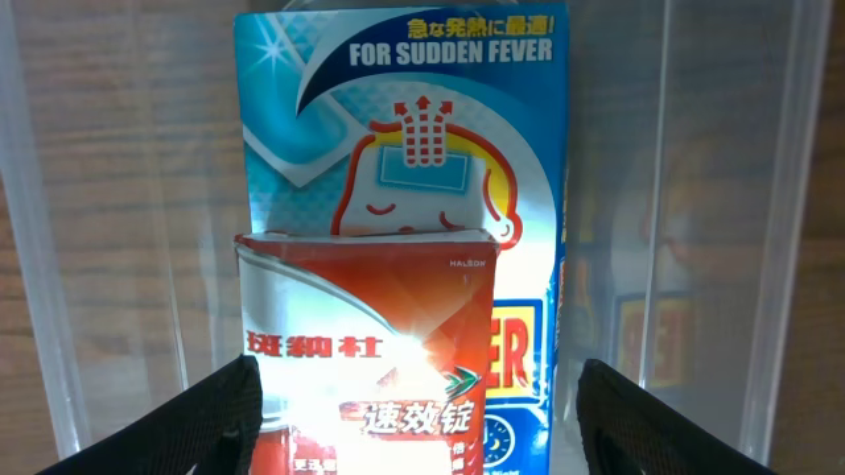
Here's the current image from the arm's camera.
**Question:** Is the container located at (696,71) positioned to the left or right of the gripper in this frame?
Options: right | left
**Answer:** right

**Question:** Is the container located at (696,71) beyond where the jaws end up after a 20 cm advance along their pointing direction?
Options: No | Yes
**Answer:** No

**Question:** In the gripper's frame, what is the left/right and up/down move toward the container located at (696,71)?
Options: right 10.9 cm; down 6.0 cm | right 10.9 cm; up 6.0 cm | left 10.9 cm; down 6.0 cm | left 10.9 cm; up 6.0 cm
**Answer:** right 10.9 cm; up 6.0 cm

